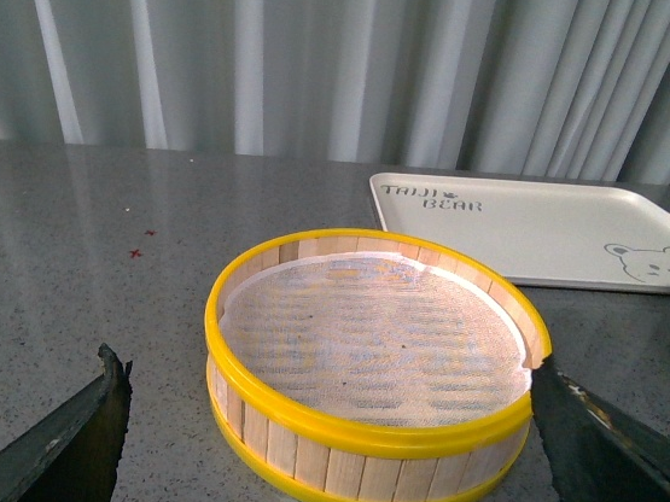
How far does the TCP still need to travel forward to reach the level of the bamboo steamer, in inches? 3.2 in.
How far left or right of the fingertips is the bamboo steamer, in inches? Right 1.0 in.
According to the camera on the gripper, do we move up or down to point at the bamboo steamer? Down.
